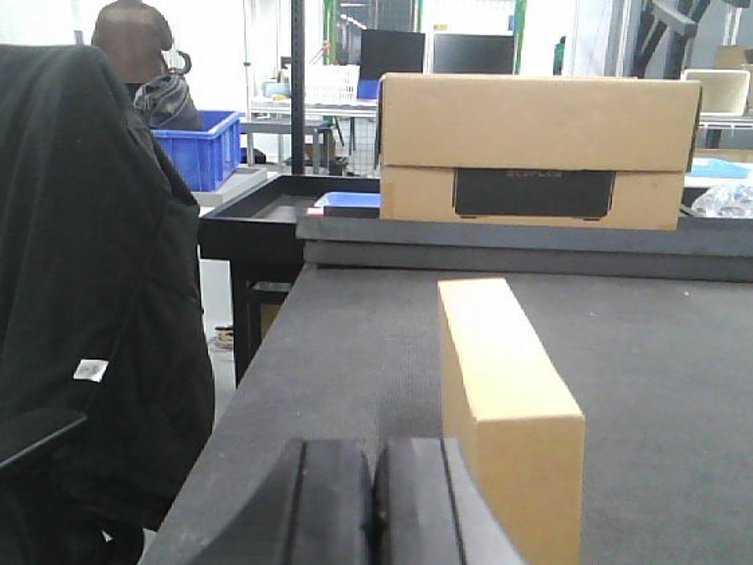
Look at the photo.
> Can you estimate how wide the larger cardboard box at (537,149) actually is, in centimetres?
I'd say 21.8 cm.
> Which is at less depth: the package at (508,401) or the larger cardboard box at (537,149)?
Should be the package.
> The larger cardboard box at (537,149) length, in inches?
18.4 in end to end.
